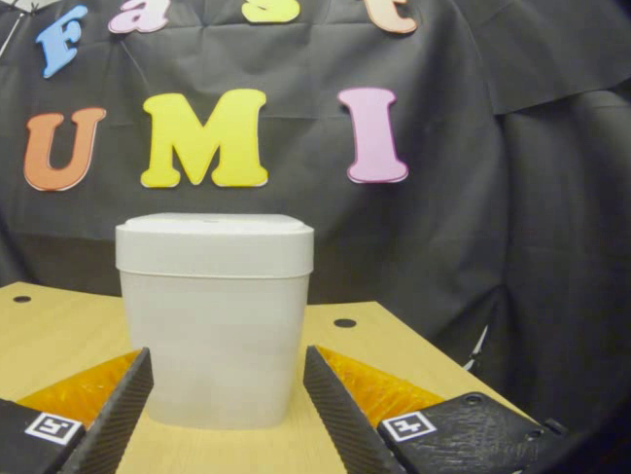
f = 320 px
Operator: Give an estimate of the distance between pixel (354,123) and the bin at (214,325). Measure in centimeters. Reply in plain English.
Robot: That's roughly 70.7 centimetres.
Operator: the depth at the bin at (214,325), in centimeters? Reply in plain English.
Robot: Maybe 27.3 centimetres.
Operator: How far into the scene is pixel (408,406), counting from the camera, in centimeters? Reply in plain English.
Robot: 9.4 centimetres from the camera.
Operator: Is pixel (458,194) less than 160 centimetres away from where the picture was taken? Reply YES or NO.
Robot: YES.
